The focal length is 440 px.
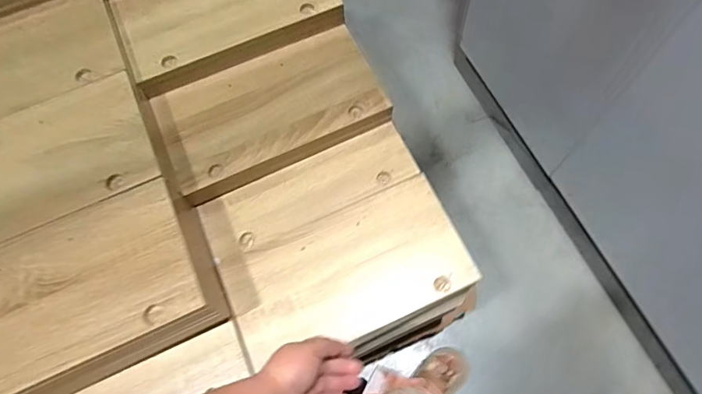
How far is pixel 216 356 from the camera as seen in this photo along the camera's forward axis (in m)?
0.649

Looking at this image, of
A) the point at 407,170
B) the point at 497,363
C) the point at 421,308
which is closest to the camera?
the point at 421,308

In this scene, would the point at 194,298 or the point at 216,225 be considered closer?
the point at 194,298

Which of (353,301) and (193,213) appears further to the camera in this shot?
(193,213)

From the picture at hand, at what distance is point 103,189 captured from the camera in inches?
25.12

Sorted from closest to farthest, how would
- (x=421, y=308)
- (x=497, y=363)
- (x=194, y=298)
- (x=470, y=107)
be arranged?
(x=194, y=298) < (x=421, y=308) < (x=497, y=363) < (x=470, y=107)

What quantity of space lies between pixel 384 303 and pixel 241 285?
0.738ft

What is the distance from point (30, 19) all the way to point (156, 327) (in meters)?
0.596

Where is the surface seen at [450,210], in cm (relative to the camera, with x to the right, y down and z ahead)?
(29.6, 4.1, 128.7)

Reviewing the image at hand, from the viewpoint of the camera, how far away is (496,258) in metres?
1.233

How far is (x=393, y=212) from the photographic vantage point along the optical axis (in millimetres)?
707

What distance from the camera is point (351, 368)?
50.3 centimetres

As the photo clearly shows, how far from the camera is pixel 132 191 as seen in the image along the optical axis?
630mm

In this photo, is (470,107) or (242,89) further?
(470,107)

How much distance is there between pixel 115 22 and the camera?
0.793 meters

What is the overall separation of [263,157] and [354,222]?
0.602 ft

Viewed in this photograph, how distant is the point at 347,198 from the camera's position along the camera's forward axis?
72.9 cm

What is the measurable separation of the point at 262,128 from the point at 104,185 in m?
0.248

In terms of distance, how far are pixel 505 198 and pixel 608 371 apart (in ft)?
1.739

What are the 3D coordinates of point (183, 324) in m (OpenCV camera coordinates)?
(-0.221, 0.169, 0.586)

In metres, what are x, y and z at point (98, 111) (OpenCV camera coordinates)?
(-0.381, -0.129, 0.682)

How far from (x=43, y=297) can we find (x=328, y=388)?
39.7cm

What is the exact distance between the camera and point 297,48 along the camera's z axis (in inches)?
30.89
